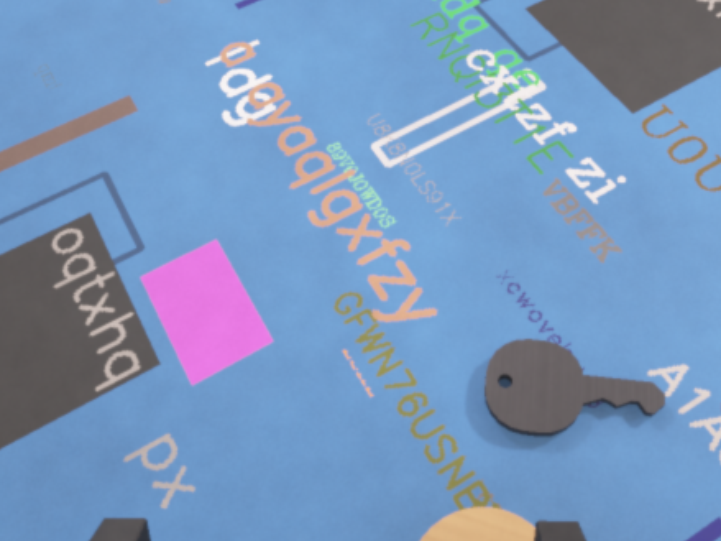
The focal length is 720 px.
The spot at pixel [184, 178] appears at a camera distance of 24.5 centimetres.
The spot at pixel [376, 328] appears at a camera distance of 20.9 centimetres.
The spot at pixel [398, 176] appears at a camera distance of 23.6 centimetres.
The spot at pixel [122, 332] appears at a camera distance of 21.8 centimetres.
